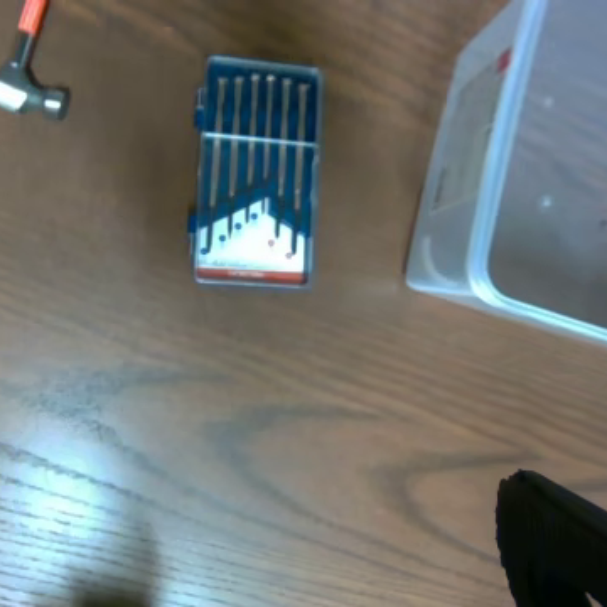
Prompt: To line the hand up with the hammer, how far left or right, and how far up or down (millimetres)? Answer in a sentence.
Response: The end effector points straight at the hammer after shifting 124 millimetres to the left and 46 millimetres up.

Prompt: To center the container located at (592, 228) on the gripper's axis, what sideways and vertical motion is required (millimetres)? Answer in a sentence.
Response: The in-plane displacement from the gripper axis to the container located at (592, 228) amounts to 240 millimetres to the right and 43 millimetres down.

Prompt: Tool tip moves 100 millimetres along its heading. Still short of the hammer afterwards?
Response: yep

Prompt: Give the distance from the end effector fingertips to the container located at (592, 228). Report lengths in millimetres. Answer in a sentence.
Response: The gap between the jaw tips and the container located at (592, 228) is about 371 millimetres.

